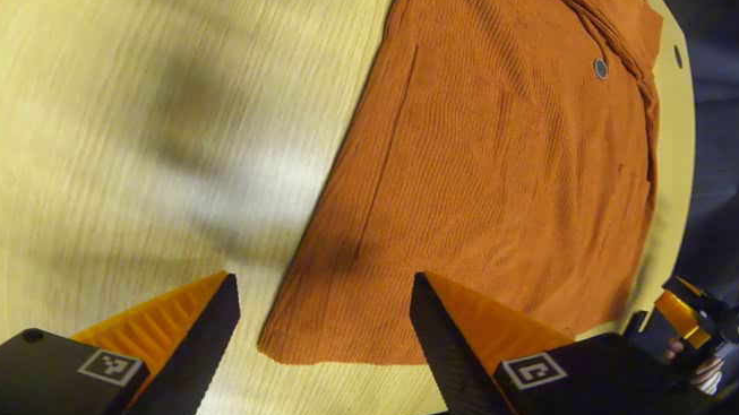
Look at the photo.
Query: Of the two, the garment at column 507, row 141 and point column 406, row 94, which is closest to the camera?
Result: The nearer one is point column 406, row 94.
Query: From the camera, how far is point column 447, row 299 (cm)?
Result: It's 13.3 centimeters away.
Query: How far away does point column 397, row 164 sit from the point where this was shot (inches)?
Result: Roughly 7.6 inches.
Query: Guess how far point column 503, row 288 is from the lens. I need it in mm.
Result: Looks like 241 millimeters.
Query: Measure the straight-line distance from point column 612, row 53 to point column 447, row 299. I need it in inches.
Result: It comes to 13.8 inches.
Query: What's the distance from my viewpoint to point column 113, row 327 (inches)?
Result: About 3.6 inches.
